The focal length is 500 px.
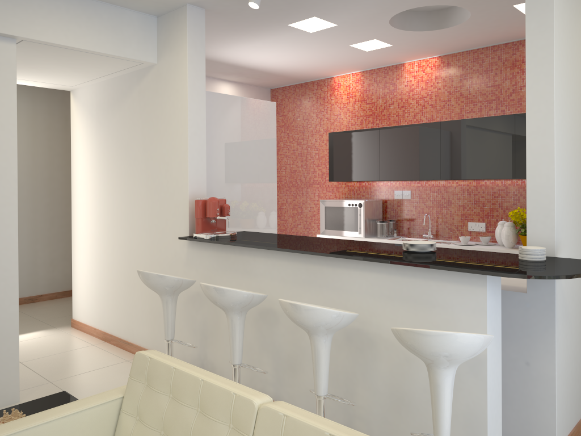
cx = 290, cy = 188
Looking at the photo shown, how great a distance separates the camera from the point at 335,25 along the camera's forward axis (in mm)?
4919

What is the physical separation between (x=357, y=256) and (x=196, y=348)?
1969 millimetres

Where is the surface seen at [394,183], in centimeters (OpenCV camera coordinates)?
(134, -6, 648)

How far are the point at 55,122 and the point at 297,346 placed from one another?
5.66m

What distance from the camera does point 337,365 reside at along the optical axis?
3.20m

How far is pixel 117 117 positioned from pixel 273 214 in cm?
189

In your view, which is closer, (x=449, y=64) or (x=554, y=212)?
(x=554, y=212)

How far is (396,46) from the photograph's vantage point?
5.67 meters

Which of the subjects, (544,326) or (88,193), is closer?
(544,326)

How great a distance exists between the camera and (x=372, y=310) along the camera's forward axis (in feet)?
9.89

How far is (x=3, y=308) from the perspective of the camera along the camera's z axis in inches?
147

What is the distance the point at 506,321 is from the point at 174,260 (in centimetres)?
272

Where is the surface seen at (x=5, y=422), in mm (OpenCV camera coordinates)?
(-1444, 1183, 2544)

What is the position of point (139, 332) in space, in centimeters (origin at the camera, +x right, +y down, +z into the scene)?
(-146, 139, 485)

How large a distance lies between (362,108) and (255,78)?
1636mm

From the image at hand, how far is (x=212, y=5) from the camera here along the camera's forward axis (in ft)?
14.3

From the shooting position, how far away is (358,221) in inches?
248

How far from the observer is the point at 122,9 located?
4.36 m

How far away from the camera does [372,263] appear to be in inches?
119

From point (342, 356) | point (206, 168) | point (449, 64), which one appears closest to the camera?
point (342, 356)

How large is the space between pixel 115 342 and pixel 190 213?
187cm

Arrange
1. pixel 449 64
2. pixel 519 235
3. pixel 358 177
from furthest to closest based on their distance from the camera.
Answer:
pixel 358 177 > pixel 449 64 > pixel 519 235

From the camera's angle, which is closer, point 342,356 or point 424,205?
point 342,356
